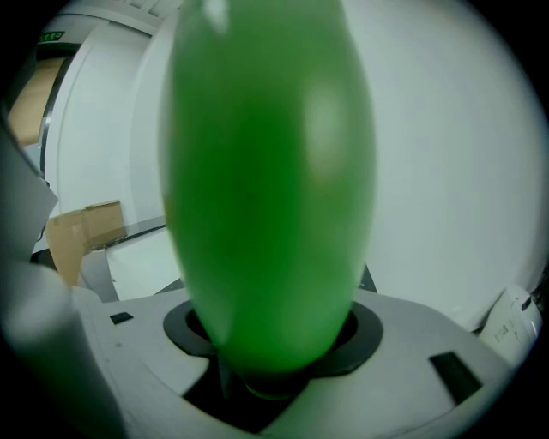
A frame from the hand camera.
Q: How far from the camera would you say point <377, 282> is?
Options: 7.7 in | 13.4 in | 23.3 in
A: 13.4 in
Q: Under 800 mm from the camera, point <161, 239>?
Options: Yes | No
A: Yes
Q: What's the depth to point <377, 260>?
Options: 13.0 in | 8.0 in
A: 13.0 in
